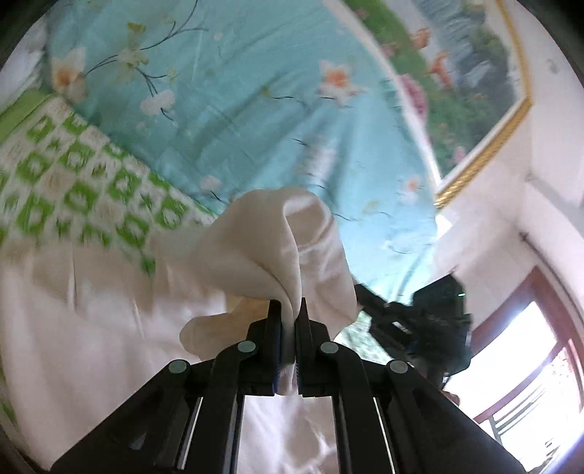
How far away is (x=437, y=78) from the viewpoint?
44.6 cm

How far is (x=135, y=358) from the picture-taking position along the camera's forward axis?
0.438 feet

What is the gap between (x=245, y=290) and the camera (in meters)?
0.12

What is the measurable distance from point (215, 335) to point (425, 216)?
0.62 meters

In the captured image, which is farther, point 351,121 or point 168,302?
point 351,121

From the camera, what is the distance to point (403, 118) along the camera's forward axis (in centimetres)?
35.6

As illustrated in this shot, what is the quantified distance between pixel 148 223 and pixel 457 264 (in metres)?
1.80

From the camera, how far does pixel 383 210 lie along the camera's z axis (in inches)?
17.32

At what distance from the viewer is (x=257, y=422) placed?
18.2cm

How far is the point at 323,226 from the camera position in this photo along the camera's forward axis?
16.1 centimetres

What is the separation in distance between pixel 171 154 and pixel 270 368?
0.28 metres

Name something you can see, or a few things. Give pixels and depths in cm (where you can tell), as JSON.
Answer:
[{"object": "window", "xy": [529, 346]}, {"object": "green-and-white checked sheet", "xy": [73, 189]}, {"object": "light blue floral quilt", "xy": [237, 109], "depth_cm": 23.4}, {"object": "large cream-white garment", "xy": [91, 328]}]

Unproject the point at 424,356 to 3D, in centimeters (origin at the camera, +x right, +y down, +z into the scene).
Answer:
(14.6, 11.9, 18.7)

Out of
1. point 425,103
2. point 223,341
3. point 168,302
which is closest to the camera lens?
point 223,341

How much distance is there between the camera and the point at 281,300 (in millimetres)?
111

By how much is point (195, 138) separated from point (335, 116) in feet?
0.61

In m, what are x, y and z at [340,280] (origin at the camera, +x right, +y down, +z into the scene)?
(0.041, 0.027, 0.171)

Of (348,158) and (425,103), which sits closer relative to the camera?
(348,158)
